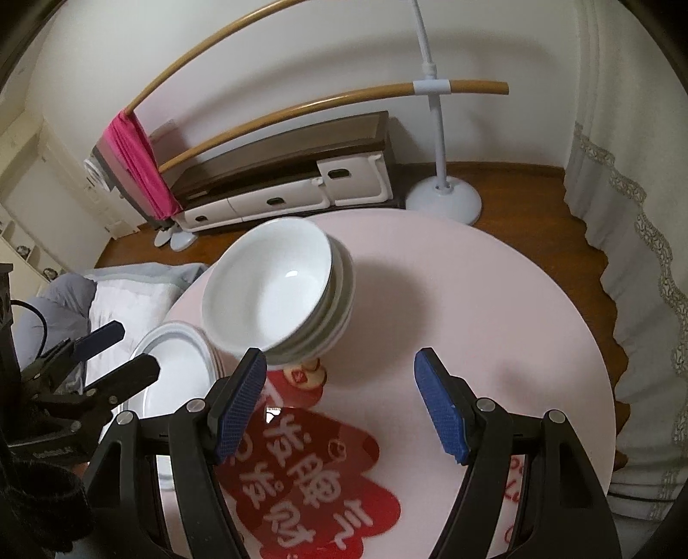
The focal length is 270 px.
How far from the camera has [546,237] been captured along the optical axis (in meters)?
0.822

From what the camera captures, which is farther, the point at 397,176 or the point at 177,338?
the point at 397,176

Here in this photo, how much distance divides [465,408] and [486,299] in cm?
15.7

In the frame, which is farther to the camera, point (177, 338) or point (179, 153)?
point (179, 153)

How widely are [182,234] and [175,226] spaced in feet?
0.373

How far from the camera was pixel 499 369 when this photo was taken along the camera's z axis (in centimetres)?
16.5

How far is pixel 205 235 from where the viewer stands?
1.543 meters

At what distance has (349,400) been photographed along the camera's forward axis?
192 mm

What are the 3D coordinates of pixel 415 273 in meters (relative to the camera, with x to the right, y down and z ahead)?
(0.069, -0.009, 0.231)

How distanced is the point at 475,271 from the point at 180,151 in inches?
69.74

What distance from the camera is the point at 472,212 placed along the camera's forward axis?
955mm

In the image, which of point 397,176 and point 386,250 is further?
point 397,176

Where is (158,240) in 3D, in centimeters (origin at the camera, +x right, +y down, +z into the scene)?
(-146.9, -34.8, 178.6)

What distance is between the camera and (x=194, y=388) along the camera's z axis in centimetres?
22.9

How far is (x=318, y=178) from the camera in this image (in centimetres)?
104.1

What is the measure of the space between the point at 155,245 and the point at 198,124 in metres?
1.117

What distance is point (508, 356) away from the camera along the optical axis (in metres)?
0.167

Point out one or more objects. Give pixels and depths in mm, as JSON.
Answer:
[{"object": "round pink table", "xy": [473, 300], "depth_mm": 199}]
